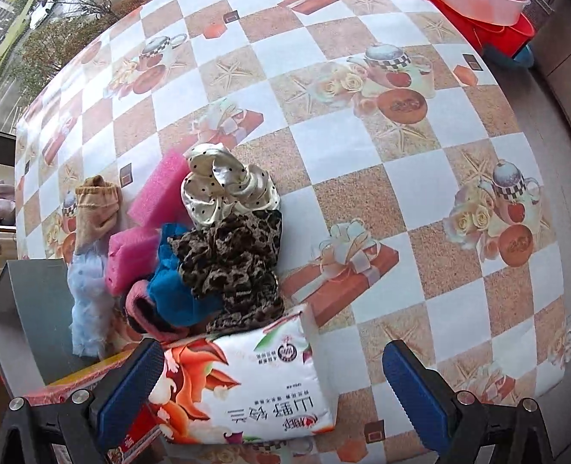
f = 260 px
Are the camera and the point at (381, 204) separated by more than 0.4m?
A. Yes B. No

B.

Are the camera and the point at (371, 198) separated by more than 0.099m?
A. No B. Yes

B.

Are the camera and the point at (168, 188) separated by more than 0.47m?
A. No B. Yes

A.

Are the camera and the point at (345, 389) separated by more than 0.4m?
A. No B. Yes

A.

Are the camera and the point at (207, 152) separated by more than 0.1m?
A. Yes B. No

A.

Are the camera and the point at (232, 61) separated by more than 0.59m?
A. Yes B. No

B.

